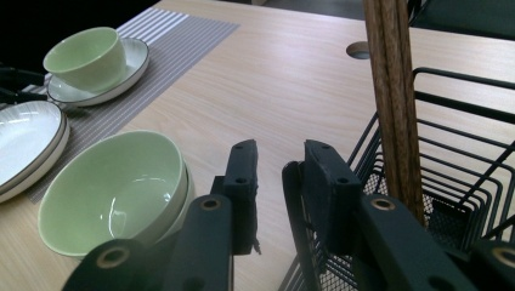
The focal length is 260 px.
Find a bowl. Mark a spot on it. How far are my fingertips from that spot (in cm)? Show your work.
Where the fingertips would meet: at (277, 164), depth: about 11.2 cm
Bowl: at (117, 193), depth: about 27.6 cm
Forward = object depth - fingertip depth = 27.6 - 11.2 = 16.4 cm
Right of the fingertips: about -15.6 cm
Down from the fingertips: about 4.2 cm
Total distance = sqrt(forward^2 + right^2 + down^2) = sqrt(16.4^2 + (-15.6)^2 + 4.2^2) = 23.0 cm
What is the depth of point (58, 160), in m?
0.37
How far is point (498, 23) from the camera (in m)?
0.73
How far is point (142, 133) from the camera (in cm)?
25.6
